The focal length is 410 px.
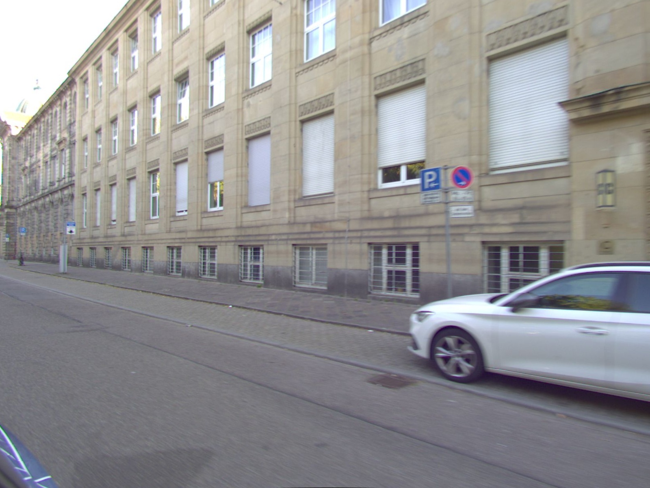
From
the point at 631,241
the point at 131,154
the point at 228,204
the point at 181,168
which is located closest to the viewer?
the point at 631,241

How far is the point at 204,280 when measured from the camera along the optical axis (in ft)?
58.4

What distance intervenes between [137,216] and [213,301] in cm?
1419

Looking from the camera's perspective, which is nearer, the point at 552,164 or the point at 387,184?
the point at 552,164

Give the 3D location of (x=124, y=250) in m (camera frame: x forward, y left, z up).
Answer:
(25.43, 12.48, -0.37)

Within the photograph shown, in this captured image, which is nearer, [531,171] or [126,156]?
[531,171]

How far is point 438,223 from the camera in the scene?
9.85 metres

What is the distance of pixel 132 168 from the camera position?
81.5 feet

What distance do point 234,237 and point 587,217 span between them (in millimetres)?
12195

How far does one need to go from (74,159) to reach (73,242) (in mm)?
7634

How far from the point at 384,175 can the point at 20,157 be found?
59.0 meters

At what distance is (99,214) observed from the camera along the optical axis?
2984 centimetres

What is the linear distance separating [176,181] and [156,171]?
2533 mm

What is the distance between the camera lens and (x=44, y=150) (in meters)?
43.2

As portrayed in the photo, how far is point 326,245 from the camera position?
12.8 meters

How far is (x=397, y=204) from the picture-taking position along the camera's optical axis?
432 inches

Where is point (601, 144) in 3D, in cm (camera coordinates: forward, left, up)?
(738, -509, 178)

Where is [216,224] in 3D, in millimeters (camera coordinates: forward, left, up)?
(17602, 4671, 809)

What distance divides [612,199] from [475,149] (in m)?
3.03

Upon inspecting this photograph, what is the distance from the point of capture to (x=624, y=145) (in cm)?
715

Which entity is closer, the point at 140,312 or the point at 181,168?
the point at 140,312

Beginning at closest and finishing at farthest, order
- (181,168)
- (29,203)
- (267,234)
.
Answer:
1. (267,234)
2. (181,168)
3. (29,203)

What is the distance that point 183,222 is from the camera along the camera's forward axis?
19.8 metres
